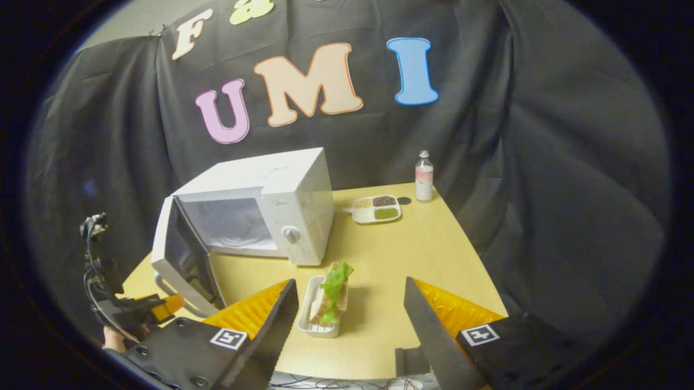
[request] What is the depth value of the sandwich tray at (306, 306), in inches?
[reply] 14.4in
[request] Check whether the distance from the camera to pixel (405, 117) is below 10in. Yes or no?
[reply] no
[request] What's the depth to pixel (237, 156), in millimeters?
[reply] 873mm
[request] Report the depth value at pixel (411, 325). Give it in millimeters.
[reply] 316mm
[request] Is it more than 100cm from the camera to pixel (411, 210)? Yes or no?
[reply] no
